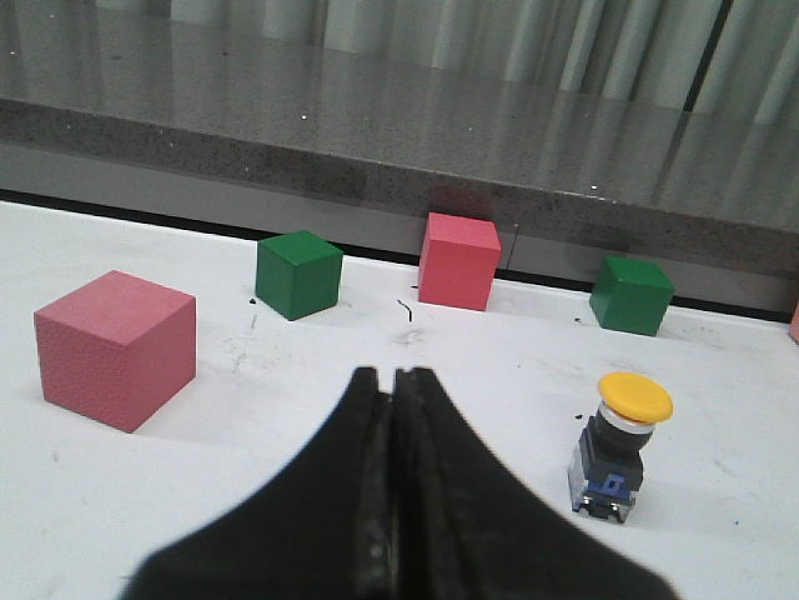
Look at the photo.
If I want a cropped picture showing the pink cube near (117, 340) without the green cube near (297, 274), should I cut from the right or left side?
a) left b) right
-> b) right
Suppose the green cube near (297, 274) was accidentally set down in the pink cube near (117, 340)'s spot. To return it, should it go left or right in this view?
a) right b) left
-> a) right
